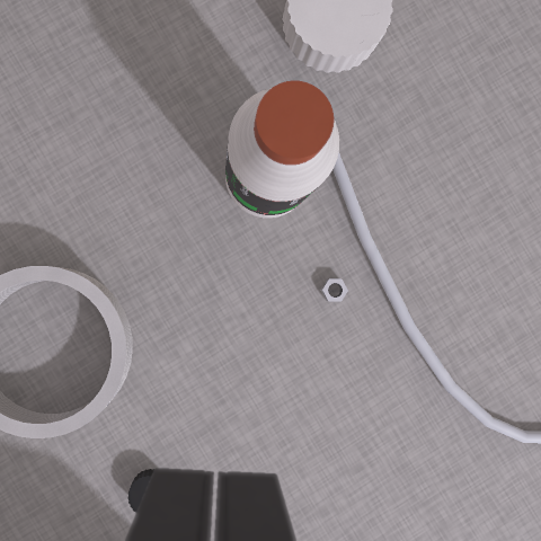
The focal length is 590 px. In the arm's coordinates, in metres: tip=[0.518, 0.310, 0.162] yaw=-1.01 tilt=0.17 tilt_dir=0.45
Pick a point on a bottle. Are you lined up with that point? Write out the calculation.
Bottle: pixel (281, 148)
Where the gripper would land: (214, 353)
Error right in the picture ≈ 0.020 m
Error up in the picture ≈ 0.092 m
Picture right, in the arm's axes = (cos(yaw), sin(yaw)) = (cos(-1.01), sin(-1.01)) = (0.532, -0.847)
Picture up, in the arm's axes = (-sin(yaw), cos(yaw)) = (0.847, 0.532)
Move = error right × picture right + error up × picture up = 0.020 × (0.532, -0.847) + 0.092 × (0.847, 0.532) = (0.089, 0.032) m
New position = tip + move = (0.518, 0.310) + (0.089, 0.032) = (0.607, 0.342) m
Distance to move = √(0.089² + 0.032²) = 0.095 m
Lined up (within 0.02 m)? 0.095 ≥ 0.02, so no
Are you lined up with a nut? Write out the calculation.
Nut: pixel (339, 284)
Where the gripper would land: (214, 353)
Error right in the picture ≈ 0.068 m
Error up in the picture ≈ 0.043 m
Picture right, in the arm's axes = (cos(yaw), sin(yaw)) = (cos(-1.01), sin(-1.01)) = (0.532, -0.847)
Picture up, in the arm's axes = (-sin(yaw), cos(yaw)) = (0.847, 0.532)
Move = error right × picture right + error up × picture up = 0.068 × (0.532, -0.847) + 0.043 × (0.847, 0.532) = (0.073, -0.035) m
New position = tip + move = (0.518, 0.310) + (0.073, -0.035) = (0.591, 0.275) m
Distance to move = √(0.073² + (-0.035)²) = 0.081 m
Lined up (within 0.02 m)? 0.081 ≥ 0.02, so no
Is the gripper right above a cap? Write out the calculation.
Cap: pixel (335, 30)
Where the gripper would land: (214, 353)
Error right in the picture ≈ 0.056 m
Error up in the picture ≈ 0.181 m
Picture right, in the arm's axes = (cos(yaw), sin(yaw)) = (cos(-1.01), sin(-1.01)) = (0.532, -0.847)
Picture up, in the arm's axes = (-sin(yaw), cos(yaw)) = (0.847, 0.532)
Move = error right × picture right + error up × picture up = 0.056 × (0.532, -0.847) + 0.181 × (0.847, 0.532) = (0.183, 0.049) m
New position = tip + move = (0.518, 0.310) + (0.183, 0.049) = (0.701, 0.359) m
Distance to move = √(0.183² + 0.049²) = 0.189 m
Lined up (within 0.02 m)? 0.189 ≥ 0.02, so no
